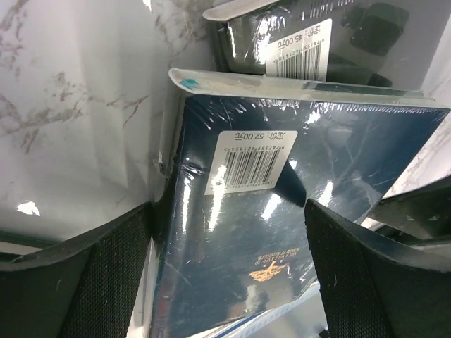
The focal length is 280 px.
**The cover at (371,42) sits on which side of the fingers, left or right?**
right

**side-to-side offset of the plastic-wrapped navy book at (257,144) from fingertips**
1.3 centimeters right

**How far past the fingertips, in the pointing direction, is the cover at (371,42)?**
5.9 centimeters

